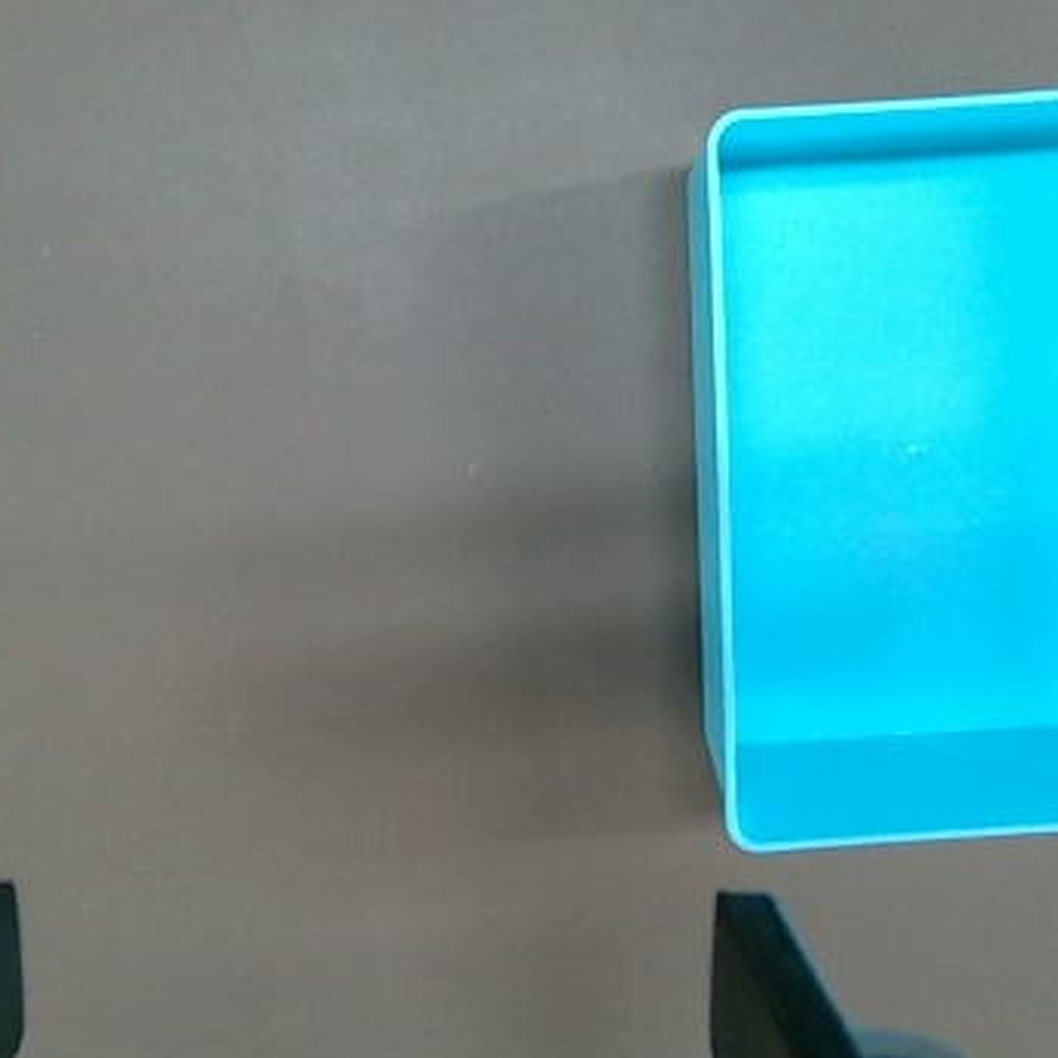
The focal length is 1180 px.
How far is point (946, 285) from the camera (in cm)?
56.5
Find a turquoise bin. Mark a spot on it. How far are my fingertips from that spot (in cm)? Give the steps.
Where the fingertips would meet: at (378, 922), depth ≈ 16.4 cm
Turquoise bin: at (992, 321), depth ≈ 56.6 cm
Forward = object depth - fingertip depth = 56.6 - 16.4 = 40.2 cm
Right of the fingertips ≈ 26.9 cm
Down from the fingertips ≈ -14.2 cm
Distance = sqrt(forward^2 + right^2 + down^2) = sqrt(40.2^2 + 26.9^2 + (-14.2)^2) = 50.4 cm
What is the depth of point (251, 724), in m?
0.617
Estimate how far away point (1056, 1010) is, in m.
0.629
